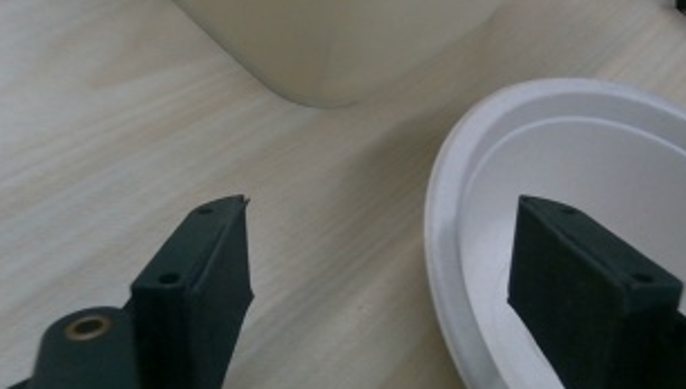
Is the surface at (12, 280) in excess of 30cm from the lens? Return a boolean.
Answer: False
distance camera the surface at (550, 184)
A rough figure will do. Tell me briefly.
Answer: Maybe 18cm.
What's the depth to the surface at (392, 108)? A rough figure will do. Tell me briefly.
Answer: 19cm or so.
For this image, determine the depth of the surface at (526, 128). A rough figure will do. Tell me briefly.
Answer: Looks like 16cm.
